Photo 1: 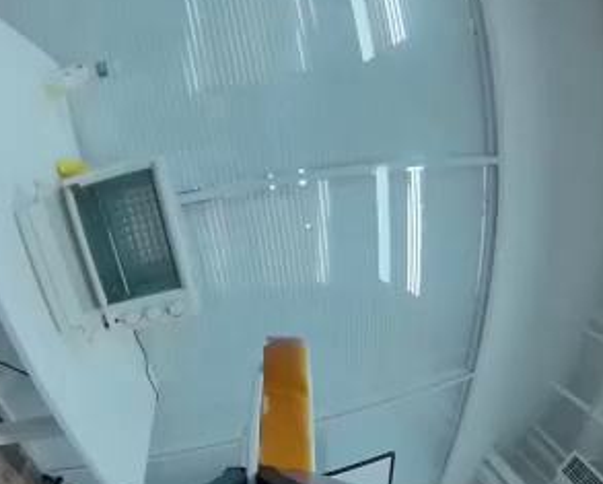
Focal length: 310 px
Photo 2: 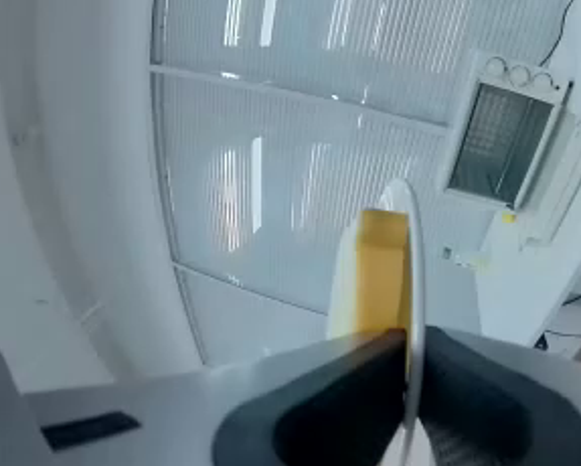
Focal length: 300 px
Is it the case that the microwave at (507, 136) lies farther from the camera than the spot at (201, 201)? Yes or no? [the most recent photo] no
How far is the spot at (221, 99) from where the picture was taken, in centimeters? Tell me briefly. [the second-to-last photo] It's roughly 94.0 centimeters from the lens.
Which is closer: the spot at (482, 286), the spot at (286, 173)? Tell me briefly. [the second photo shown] The spot at (482, 286), I think.
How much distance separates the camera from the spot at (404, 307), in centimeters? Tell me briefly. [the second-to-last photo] Its depth is about 130.5 centimeters.
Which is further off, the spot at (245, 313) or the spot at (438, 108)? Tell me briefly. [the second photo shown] It would be the spot at (245, 313).
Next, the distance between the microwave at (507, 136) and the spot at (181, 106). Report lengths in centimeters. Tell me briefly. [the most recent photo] roughly 132.7 centimeters
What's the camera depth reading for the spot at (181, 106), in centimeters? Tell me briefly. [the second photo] Its depth is about 132.9 centimeters.
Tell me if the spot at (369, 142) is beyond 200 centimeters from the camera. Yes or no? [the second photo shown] no
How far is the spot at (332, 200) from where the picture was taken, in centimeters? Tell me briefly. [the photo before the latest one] 111.8 centimeters or so.
